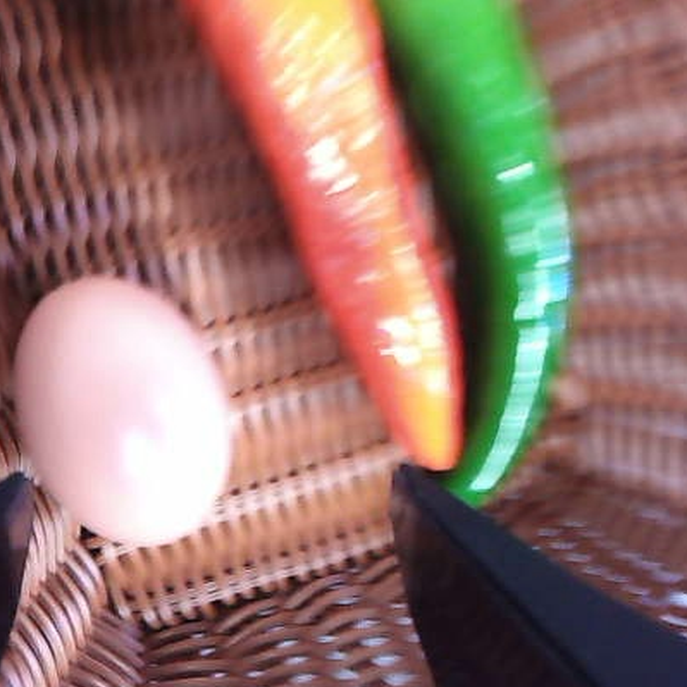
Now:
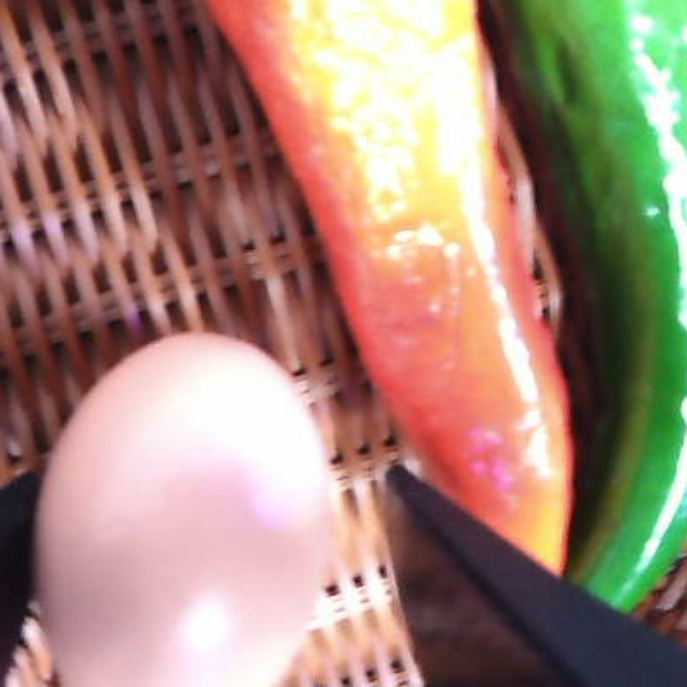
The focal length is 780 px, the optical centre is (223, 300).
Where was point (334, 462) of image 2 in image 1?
[294, 375]
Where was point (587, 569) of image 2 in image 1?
[470, 443]
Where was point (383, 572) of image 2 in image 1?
[328, 460]
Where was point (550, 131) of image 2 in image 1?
[429, 138]
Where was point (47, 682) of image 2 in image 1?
[81, 535]
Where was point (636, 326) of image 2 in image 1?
[489, 264]
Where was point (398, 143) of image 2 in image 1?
[330, 132]
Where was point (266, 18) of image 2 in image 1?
[249, 53]
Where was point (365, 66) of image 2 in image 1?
[309, 83]
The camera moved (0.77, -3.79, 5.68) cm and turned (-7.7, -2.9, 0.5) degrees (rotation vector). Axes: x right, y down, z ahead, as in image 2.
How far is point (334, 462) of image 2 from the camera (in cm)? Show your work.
Match in image 1: (294, 375)
Lens distortion: small
Without the rotation = (294, 375) rotated by (7.7, 2.9, -0.5) degrees = (334, 269)
Parallax in y = 269 - 462 = -193 px
Pixels from centre = 269 - 300 = -31 px
Depth = (focal length * move down - pixels from centre * move ahead) / parallax = (780 * (-3.79) - (-31) * 5.68) / (-193) = (-2956.2 - (-176.08)) / (-193) = -2780.12 / (-193) = 14.4 cm
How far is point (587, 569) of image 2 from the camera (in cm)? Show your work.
Match in image 1: (470, 443)
Lens distortion: small
Without the rotation = (470, 443) rotated by (7.7, 2.9, -0.5) degrees = (511, 336)
Parallax in y = 336 - 569 = -233 px
Pixels from centre = 336 - 300 = 36 px
Depth = (focal length * move down - pixels from centre * move ahead) / parallax = (780 * (-3.79) - 36 * 5.68) / (-233) = (-2956.2 - 204.48) / (-233) = -3160.68 / (-233) = 13.6 cm
